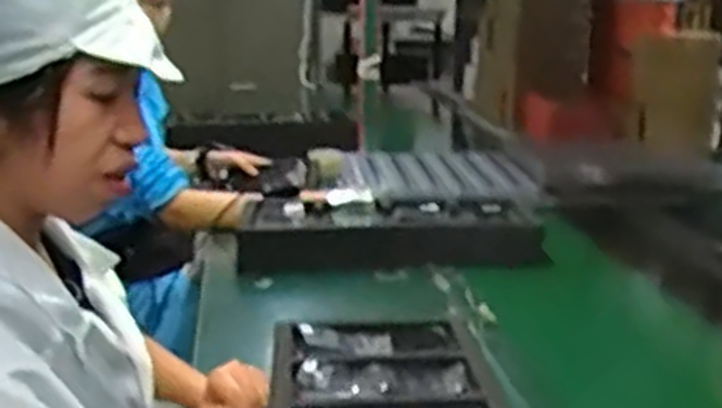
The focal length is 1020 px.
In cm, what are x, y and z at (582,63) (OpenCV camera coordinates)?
(61.4, -38.9, 281.3)

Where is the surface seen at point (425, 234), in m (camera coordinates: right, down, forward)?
(0.102, 0.048, 1.596)

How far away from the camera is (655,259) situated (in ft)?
6.70

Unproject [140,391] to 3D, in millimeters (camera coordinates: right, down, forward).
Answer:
(-194, 166, 899)

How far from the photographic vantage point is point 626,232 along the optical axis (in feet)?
6.53

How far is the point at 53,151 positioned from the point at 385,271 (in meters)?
0.82

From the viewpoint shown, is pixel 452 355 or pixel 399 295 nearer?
pixel 452 355

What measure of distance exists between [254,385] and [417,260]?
66.6 centimetres

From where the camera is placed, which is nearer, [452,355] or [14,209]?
[14,209]

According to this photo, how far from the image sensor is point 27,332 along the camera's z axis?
77.1 centimetres

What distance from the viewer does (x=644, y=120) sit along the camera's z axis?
8.447ft

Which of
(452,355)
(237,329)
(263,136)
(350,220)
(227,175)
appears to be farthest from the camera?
(263,136)

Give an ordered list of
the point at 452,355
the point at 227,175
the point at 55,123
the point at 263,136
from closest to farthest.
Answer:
the point at 55,123 < the point at 452,355 < the point at 227,175 < the point at 263,136

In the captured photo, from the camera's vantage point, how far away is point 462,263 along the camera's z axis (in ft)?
5.23

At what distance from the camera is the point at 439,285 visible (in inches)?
57.62

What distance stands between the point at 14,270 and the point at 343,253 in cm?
86.1

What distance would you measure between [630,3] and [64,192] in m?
2.09

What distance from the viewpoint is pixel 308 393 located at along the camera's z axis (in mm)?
954

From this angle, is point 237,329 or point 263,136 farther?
point 263,136

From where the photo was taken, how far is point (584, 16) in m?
2.73

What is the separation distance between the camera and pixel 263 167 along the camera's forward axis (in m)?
1.97

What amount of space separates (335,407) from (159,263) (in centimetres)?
101.8

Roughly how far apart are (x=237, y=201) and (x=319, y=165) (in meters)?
0.58
